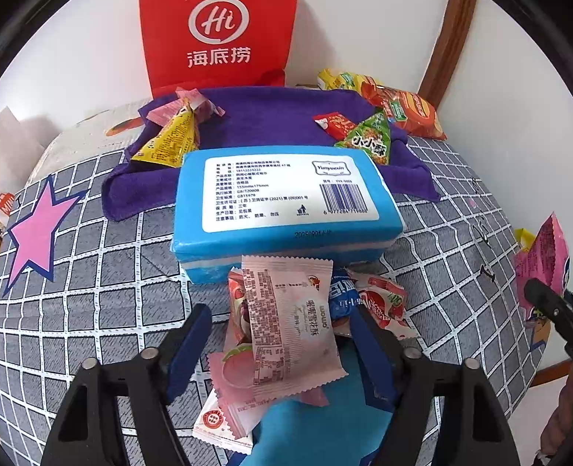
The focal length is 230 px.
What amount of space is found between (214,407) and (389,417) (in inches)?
4.95

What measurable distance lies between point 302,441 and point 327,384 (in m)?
0.04

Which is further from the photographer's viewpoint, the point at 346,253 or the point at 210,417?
the point at 346,253

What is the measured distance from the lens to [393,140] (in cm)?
27.2

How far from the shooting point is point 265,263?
0.410ft

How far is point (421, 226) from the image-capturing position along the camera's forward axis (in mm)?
230

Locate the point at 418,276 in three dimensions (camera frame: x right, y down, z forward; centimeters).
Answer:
(12.7, 4.0, 18.8)

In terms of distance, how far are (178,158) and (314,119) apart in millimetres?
196

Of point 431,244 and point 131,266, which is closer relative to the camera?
point 131,266

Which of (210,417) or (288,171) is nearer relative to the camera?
(210,417)

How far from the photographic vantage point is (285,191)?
143mm

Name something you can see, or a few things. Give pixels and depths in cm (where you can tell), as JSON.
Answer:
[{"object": "purple cloth", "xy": [270, 117], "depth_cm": 30.1}, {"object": "red paper bag", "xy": [218, 40]}, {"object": "red packet", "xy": [334, 124], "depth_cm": 28.1}, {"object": "yellow triangle snack", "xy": [170, 143], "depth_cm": 17.5}, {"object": "pale pink snack packet", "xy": [288, 331], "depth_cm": 10.6}, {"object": "green triangle snack", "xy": [369, 139], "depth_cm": 24.9}]

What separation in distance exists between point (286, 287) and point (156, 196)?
0.15 meters

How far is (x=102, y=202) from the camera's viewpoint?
0.17 metres

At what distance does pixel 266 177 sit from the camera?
0.485 feet

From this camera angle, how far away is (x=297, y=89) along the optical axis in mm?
317

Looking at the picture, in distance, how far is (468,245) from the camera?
224mm

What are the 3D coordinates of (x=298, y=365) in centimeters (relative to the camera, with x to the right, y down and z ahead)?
(0.6, 6.6, 10.1)
